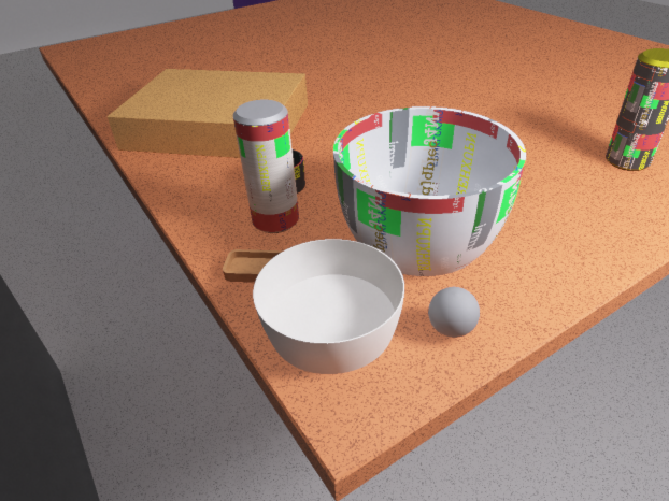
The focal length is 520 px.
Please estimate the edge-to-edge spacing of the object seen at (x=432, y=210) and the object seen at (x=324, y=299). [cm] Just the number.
0.8
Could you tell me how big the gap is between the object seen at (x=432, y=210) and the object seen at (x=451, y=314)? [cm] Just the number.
3.4
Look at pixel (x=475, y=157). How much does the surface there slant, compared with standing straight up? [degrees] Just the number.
7
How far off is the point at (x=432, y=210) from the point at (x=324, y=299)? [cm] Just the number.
12.9
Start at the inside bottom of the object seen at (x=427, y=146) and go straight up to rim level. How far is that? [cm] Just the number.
9.8
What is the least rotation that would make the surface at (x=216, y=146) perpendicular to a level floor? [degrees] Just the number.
0
